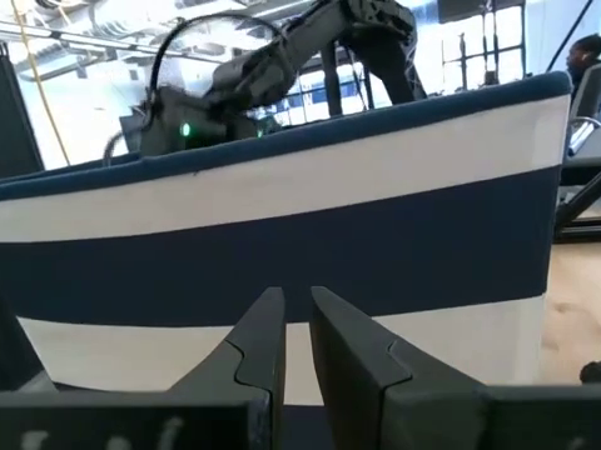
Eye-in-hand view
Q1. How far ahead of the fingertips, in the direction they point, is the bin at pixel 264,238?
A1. Approximately 9.2 cm.

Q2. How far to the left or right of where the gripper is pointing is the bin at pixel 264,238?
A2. Left by 0.6 cm.

